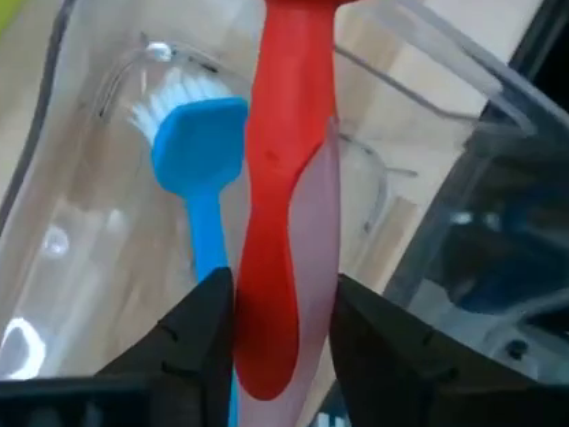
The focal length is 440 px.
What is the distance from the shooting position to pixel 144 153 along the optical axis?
0.177 m

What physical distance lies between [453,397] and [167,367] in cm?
3.7

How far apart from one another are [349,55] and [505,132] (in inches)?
4.17

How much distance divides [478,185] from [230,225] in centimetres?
14.3

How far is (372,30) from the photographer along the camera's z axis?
204 mm

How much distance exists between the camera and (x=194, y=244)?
182mm

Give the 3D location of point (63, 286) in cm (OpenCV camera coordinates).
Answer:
(-9.2, 3.0, 17.7)

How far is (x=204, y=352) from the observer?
0.065 m

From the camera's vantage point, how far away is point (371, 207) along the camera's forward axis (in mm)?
227

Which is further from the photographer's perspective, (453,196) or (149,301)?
(453,196)

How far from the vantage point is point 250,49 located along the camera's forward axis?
7.25 inches

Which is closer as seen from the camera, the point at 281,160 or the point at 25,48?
the point at 281,160

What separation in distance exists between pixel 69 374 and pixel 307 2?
0.182 metres

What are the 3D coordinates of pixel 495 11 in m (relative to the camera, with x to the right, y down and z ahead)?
(0.104, -0.100, 0.228)

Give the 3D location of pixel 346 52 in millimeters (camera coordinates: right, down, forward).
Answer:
(27, -72, 201)

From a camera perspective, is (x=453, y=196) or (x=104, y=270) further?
(x=453, y=196)

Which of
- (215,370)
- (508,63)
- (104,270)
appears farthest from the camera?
(508,63)

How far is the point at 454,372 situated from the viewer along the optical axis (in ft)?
0.208

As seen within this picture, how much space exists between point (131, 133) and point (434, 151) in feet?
0.493

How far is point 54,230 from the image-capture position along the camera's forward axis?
0.557 feet

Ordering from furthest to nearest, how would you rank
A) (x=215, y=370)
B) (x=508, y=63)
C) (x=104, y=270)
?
(x=508, y=63) > (x=104, y=270) > (x=215, y=370)

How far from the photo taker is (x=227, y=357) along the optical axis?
0.082 m
